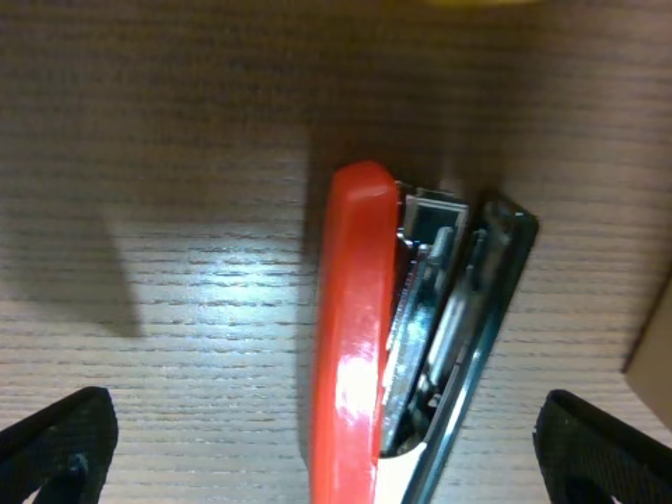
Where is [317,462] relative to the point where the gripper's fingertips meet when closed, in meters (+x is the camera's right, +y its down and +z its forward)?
(0.000, 0.013, 0.005)

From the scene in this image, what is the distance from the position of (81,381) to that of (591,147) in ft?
0.440

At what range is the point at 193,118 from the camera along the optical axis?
0.291ft

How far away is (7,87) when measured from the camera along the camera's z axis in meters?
0.083

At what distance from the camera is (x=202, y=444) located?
0.128 m

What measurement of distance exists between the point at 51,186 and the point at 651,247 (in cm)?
13.9

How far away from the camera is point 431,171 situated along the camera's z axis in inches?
3.90

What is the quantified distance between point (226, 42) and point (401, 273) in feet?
0.184

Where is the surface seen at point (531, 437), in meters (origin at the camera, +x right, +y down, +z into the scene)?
(0.060, 0.057, 0.140)

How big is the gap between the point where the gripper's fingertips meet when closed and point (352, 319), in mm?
23

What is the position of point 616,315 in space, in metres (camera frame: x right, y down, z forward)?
(0.075, 0.017, 0.122)

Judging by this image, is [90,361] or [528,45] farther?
[90,361]

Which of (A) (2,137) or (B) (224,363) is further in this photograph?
(B) (224,363)

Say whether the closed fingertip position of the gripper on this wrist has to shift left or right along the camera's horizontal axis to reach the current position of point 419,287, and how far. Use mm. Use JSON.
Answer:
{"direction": "right", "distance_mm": 21}

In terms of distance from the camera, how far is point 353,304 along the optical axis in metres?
0.088

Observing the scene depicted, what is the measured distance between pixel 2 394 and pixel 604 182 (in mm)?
156

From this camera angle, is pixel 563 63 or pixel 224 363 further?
pixel 224 363

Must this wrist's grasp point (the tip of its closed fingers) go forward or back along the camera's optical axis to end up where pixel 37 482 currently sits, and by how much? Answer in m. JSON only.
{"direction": "back", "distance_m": 0.025}

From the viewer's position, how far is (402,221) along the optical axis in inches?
3.55

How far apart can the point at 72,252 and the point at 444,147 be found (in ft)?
0.276

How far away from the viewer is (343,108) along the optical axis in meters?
0.091

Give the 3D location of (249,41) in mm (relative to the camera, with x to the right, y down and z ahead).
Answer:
(-16, -39, 84)

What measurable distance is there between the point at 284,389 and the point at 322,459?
0.027 m

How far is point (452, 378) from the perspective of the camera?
10.5 centimetres

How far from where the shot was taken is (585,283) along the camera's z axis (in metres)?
0.116
